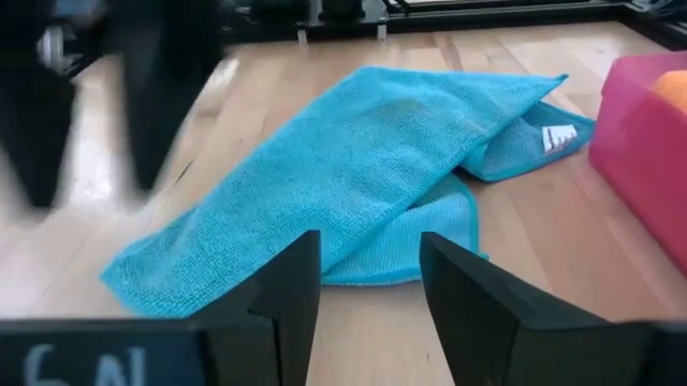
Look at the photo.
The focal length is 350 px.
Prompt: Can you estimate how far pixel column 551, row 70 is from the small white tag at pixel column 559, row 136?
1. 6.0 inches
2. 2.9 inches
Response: 1

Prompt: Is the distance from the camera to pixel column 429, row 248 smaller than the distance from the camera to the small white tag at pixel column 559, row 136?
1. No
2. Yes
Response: 2

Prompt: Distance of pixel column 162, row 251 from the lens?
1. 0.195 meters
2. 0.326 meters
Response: 1

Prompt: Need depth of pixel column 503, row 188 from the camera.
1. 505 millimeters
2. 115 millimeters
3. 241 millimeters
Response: 3

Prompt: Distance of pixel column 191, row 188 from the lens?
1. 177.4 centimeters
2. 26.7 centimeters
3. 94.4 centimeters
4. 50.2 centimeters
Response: 2

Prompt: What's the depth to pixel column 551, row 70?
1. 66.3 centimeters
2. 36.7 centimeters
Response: 2

